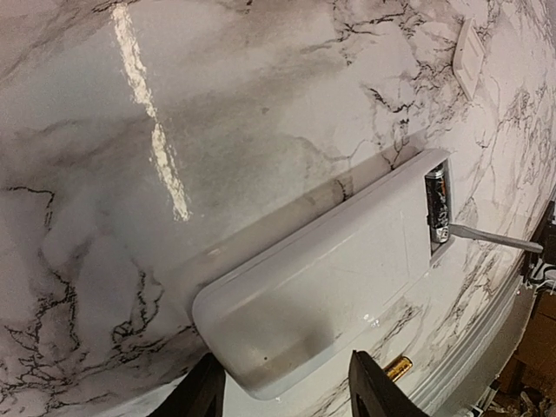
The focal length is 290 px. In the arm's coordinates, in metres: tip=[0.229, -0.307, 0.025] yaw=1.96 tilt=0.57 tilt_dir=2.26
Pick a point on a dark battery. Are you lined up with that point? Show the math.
Dark battery: pixel (435, 180)
Spot straight below the gripper: (286, 367)
Offset right in the picture ≈ 0.086 m
Offset up in the picture ≈ 0.058 m
Picture right, in the arm's axes = (cos(yaw), sin(yaw)) = (cos(1.96), sin(1.96)) = (-0.379, 0.925)
Picture up, in the arm's axes = (-sin(yaw), cos(yaw)) = (-0.925, -0.379)
Move = offset right × picture right + offset up × picture up = 0.086 × (-0.379, 0.925) + 0.058 × (-0.925, -0.379) = (-0.086, 0.058) m
Target = tip + move = (0.229, -0.307) + (-0.086, 0.058) = (0.143, -0.249) m
Length of the move = √((-0.086)² + 0.058²) = 0.104 m
Lined up (within 0.02 m)? 0.104 ≥ 0.02, so no
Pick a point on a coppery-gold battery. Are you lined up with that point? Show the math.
Coppery-gold battery: pixel (400, 365)
Spot straight below the gripper: (286, 367)
Offset right in the picture ≈ 0.097 m
Offset up in the picture ≈ -0.068 m
Picture right, in the arm's axes = (cos(yaw), sin(yaw)) = (cos(1.96), sin(1.96)) = (-0.379, 0.925)
Picture up, in the arm's axes = (-sin(yaw), cos(yaw)) = (-0.925, -0.379)
Move = offset right × picture right + offset up × picture up = 0.097 × (-0.379, 0.925) + (-0.068) × (-0.925, -0.379) = (0.026, 0.115) m
Target = tip + move = (0.229, -0.307) + (0.026, 0.115) = (0.255, -0.192) m
Length of the move = √(0.026² + 0.115²) = 0.118 m
Lined up (within 0.02 m)? 0.118 ≥ 0.02, so no
